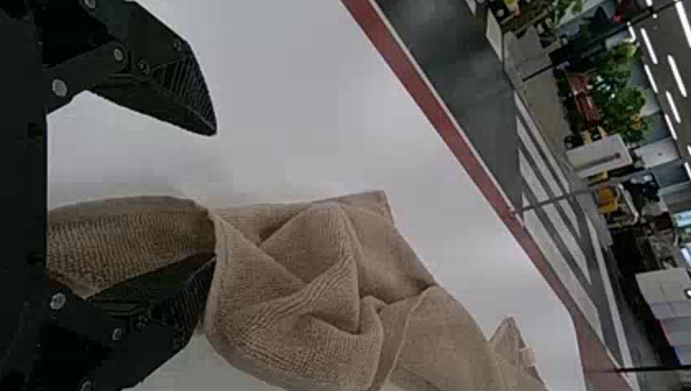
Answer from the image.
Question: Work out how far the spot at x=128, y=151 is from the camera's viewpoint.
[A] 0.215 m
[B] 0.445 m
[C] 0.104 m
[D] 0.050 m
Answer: A

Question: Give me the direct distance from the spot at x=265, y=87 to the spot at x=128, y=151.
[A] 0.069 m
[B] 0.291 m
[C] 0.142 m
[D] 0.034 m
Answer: C

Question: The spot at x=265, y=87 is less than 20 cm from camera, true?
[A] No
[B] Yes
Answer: A

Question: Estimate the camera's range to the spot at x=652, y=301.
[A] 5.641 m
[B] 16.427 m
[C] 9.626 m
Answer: A

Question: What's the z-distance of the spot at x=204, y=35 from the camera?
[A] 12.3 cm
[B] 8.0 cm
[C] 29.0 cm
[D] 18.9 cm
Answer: C

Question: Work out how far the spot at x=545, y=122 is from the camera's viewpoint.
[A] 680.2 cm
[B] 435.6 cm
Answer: A

